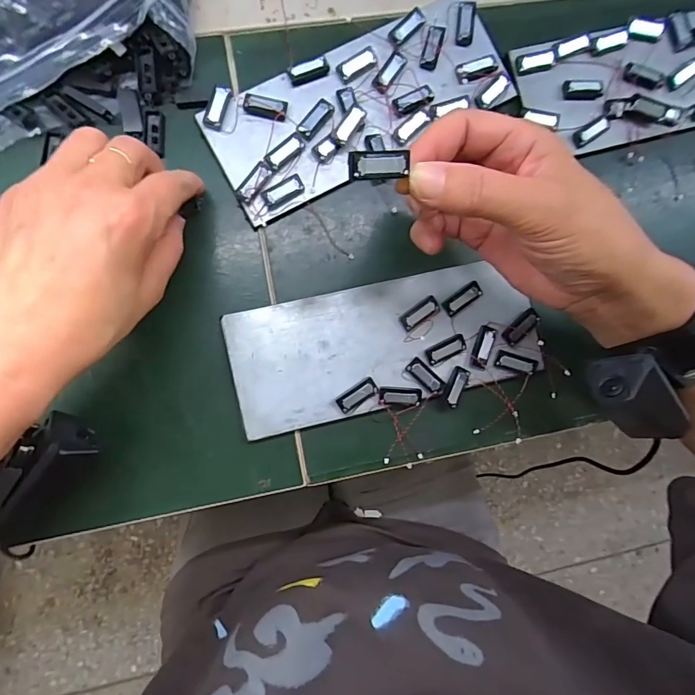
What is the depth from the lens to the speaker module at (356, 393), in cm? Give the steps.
Edge pixels: (339, 408), (375, 383)
Real size across the line of sight ≈ 2.8 cm
Size in pixels = √((375 − 339)² + (408 − 383)²) = 44 px
Focal length ≈ 450 px
Distance = focal length × real size ÷ size in pixels = 450 × 2.8 ÷ 44 = 28.6 cm
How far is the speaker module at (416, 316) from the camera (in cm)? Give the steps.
Edge pixels: (402, 326), (436, 301)
Real size across the line of sight ≈ 2.8 cm
Size in pixels = √((436 − 402)² + (326 − 301)²) = 42 px
Distance = focal length × real size ÷ size in pixels = 450 × 2.8 ÷ 42 = 30.0 cm
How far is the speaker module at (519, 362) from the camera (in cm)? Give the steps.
Edge pixels: (495, 357), (537, 369)
Real size across the line of sight ≈ 2.8 cm
Size in pixels = √((537 − 495)² + (369 − 357)²) = 44 px
Distance = focal length × real size ÷ size in pixels = 450 × 2.8 ÷ 44 = 28.6 cm
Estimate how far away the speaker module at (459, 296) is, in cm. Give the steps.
Edge pixels: (445, 311), (479, 286)
Real size across the line of sight ≈ 2.8 cm
Size in pixels = √((479 − 445)² + (311 − 286)²) = 42 px
Distance = focal length × real size ÷ size in pixels = 450 × 2.8 ÷ 42 = 30.0 cm
